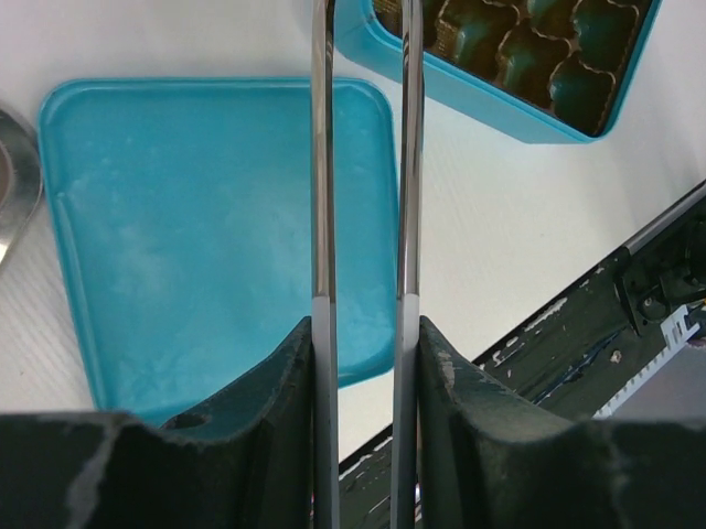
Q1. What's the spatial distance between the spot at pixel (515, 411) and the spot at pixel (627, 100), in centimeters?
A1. About 39 cm, straight-line.

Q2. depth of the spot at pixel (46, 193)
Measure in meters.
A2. I'd estimate 0.23 m.

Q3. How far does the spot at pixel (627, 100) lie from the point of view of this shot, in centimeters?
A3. Its depth is about 38 cm.

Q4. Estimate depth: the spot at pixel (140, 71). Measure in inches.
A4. Approximately 10 in.

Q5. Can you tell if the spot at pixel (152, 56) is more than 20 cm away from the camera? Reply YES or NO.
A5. YES

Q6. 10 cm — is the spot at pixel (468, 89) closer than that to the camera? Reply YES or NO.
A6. NO

